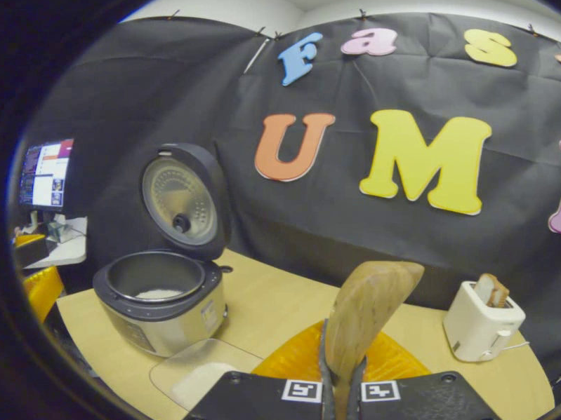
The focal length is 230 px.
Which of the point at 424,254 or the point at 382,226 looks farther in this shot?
the point at 382,226

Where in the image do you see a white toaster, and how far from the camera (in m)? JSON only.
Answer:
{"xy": [482, 317], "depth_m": 0.254}

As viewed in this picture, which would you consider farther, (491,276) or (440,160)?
(440,160)

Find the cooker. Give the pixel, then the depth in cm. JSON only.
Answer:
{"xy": [161, 308], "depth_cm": 27.0}

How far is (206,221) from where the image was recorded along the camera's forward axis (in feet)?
1.386

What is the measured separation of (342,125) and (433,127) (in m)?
0.311

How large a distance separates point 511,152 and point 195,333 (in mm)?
827

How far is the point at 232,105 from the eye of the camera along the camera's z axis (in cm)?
108.9

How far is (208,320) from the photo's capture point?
342 mm

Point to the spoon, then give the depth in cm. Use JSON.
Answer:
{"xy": [365, 311], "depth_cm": 8.1}

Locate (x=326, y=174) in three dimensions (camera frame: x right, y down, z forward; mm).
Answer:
(148, -135, 756)

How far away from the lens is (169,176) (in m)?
0.422

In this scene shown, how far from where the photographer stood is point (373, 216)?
0.631m

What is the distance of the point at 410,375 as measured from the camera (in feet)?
0.185

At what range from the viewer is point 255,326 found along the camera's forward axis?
0.467 metres

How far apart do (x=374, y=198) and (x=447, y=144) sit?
0.928 ft

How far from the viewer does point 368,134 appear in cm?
66.5

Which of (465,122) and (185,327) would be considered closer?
(185,327)

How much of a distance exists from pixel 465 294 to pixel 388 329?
8.48 inches

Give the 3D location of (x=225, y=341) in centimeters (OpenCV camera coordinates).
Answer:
(-13.3, 29.8, 39.8)
